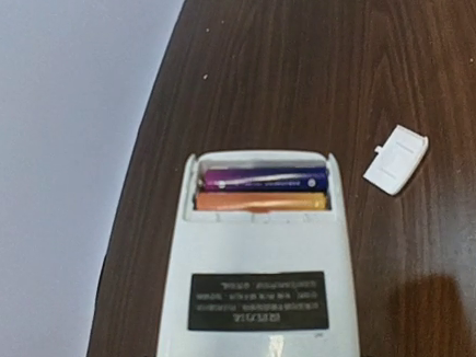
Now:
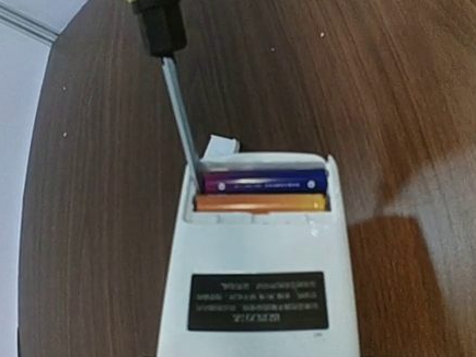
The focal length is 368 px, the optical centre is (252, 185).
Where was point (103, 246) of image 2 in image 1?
hidden
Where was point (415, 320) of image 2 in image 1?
out of view
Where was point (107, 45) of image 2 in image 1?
[269, 0]
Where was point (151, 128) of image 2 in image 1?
[323, 98]
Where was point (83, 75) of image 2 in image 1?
[235, 23]
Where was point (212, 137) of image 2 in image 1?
[398, 127]
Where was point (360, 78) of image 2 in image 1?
out of view
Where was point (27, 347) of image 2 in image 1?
[114, 278]
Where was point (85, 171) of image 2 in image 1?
[231, 121]
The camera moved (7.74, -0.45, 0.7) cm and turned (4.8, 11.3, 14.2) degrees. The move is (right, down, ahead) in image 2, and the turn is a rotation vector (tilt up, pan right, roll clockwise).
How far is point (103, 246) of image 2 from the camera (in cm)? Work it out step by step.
Same point in image 1: hidden, so can't triangulate
Depth by eye ≈ 34.4 cm
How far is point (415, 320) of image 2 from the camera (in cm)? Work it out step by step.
Same point in image 1: out of view, so can't triangulate
Depth by eye ≈ 16.3 cm
